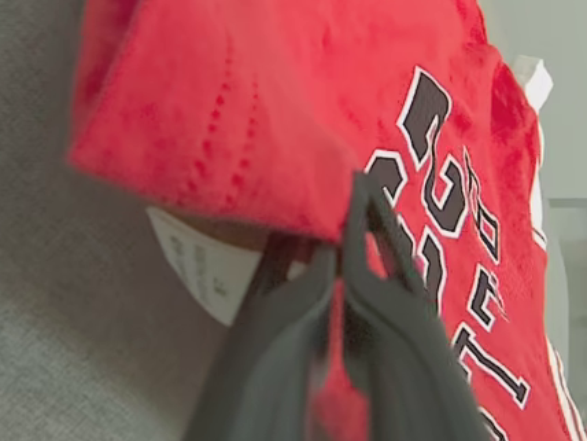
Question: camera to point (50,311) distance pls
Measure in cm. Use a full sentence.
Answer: The z-distance from the camera to point (50,311) is 16.2 centimeters.

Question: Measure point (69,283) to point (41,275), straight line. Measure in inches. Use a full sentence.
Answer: The vector from point (69,283) to point (41,275) has a length of 0.3 inches.

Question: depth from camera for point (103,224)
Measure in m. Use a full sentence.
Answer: The camera is separated from point (103,224) by 0.167 meters.

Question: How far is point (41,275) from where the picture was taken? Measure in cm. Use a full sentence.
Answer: From the lens, point (41,275) is about 15.8 centimeters away.

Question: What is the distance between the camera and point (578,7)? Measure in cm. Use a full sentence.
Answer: Looking through the camera, point (578,7) is about 76.4 centimeters away.

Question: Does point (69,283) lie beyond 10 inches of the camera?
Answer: No

